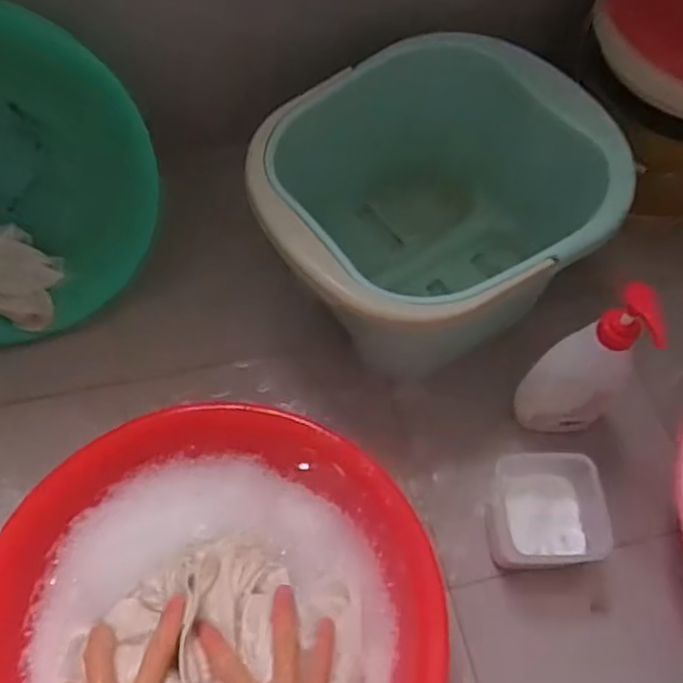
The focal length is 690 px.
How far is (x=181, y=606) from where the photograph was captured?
0.548 m

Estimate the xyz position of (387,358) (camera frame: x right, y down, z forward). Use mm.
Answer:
(52, 19, 789)

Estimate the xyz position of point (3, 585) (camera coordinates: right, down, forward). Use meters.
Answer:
(-0.280, 0.202, 0.567)

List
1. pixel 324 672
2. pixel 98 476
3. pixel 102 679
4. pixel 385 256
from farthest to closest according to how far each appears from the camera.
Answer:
pixel 385 256 → pixel 98 476 → pixel 324 672 → pixel 102 679

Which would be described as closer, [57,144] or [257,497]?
[257,497]

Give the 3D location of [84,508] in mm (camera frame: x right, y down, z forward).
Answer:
(-233, 152, 622)

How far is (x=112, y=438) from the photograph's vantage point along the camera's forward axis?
24.60 inches

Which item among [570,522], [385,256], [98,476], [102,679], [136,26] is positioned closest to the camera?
[102,679]

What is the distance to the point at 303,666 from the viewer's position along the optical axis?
561 mm

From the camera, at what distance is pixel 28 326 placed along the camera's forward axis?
760 millimetres

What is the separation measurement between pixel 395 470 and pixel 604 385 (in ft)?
0.782

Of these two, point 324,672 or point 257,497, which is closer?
point 324,672

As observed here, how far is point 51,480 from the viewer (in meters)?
0.599

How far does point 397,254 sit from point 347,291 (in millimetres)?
248

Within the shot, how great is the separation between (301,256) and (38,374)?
0.367 m

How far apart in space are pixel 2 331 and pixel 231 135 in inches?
14.15

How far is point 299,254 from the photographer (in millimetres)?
632

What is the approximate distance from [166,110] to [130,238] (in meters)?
0.170

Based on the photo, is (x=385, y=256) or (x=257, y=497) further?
(x=385, y=256)

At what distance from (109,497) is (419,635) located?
0.988 feet

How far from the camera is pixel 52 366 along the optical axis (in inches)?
31.26

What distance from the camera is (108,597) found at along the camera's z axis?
23.32 inches

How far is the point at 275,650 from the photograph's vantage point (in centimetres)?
54.6
